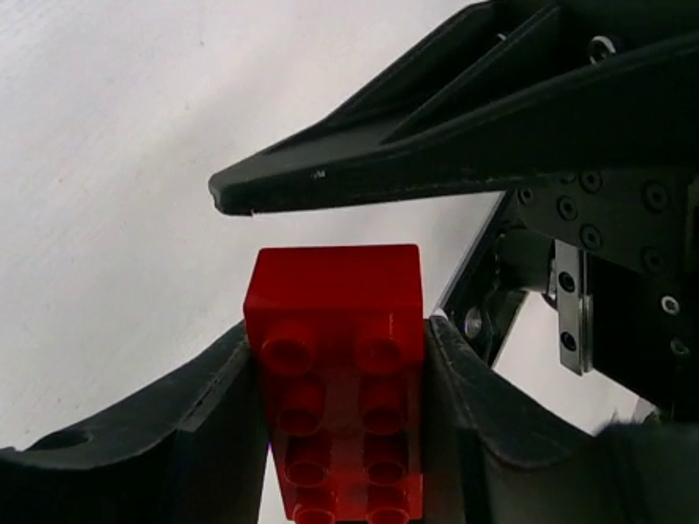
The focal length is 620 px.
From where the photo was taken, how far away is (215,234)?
1.134ft

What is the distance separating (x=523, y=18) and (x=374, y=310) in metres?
0.08

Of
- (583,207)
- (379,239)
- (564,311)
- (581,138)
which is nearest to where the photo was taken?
(581,138)

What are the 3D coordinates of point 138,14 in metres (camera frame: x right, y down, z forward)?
(-0.102, -0.119, 0.297)

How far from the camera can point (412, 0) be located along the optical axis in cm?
45.7

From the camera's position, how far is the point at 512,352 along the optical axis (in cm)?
63.8

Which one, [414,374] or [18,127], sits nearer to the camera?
[414,374]

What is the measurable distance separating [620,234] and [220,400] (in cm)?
9.9

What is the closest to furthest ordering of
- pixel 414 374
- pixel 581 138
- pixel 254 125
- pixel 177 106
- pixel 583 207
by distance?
pixel 581 138 < pixel 414 374 < pixel 583 207 < pixel 177 106 < pixel 254 125

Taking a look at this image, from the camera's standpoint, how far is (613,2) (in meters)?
0.11

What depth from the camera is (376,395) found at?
0.11m

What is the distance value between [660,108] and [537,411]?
4.7 centimetres

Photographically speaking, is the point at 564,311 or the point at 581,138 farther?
the point at 564,311

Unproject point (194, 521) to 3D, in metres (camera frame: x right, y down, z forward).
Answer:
(-0.020, 0.034, 0.081)

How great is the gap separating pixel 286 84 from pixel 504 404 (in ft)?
1.04

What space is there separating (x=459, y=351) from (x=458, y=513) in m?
0.04

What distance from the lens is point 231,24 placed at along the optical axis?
0.34 m

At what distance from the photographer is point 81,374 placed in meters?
0.30

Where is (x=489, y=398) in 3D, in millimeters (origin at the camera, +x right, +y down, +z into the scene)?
(21, 20, 91)

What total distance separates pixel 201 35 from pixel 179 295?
0.14 meters

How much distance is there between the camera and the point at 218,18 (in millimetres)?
331

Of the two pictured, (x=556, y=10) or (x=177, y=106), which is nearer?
(x=556, y=10)

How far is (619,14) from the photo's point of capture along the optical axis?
11.4 centimetres
